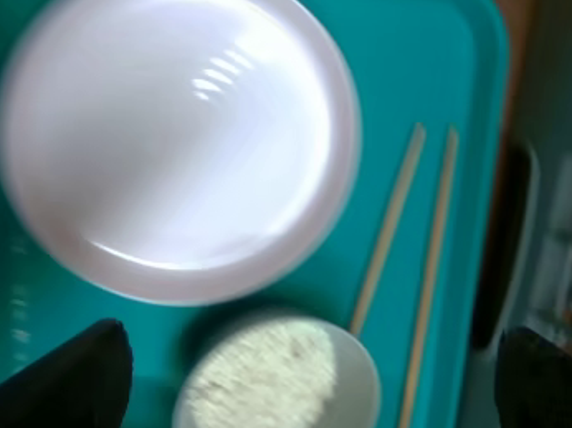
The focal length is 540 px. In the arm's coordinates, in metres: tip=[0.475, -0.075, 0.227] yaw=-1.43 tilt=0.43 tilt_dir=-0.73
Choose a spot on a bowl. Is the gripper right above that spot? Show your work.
Bowl: at (176, 114)
Going straight down, the gripper lands at: (182, 146)
Gap right in the image ≈ -0.002 m
Gap up in the image ≈ 0.019 m
Image right, in the arm's axes = (cos(yaw), sin(yaw)) = (cos(-1.43), sin(-1.43)) = (0.140, -0.990)
Image up, in the arm's axes = (-sin(yaw), cos(yaw)) = (0.990, 0.140)
Move = gap right * image right + gap up * image up = -0.002 * (0.140, -0.990) + 0.019 * (0.990, 0.140) = (0.019, 0.005) m
New position = tip + move = (0.475, -0.075) + (0.019, 0.005) = (0.494, -0.070) m
Length of the move = sqrt(0.019^2 + 0.005^2) = 0.01965 m
Lined up (within 0.02 m)? 0.01965 < 0.02, so yes
